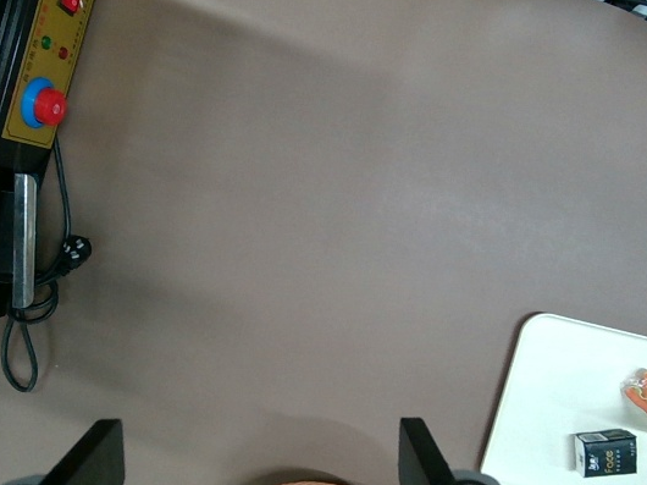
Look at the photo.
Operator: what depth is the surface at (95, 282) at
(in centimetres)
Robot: 57.7cm
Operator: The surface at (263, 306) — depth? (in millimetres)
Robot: 588mm
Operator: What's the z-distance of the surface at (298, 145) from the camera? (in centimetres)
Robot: 57.7cm
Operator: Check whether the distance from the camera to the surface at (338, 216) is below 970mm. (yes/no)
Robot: Yes
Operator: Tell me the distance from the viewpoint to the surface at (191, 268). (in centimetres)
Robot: 58.0cm
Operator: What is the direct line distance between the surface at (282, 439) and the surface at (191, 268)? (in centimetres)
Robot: 24.9cm
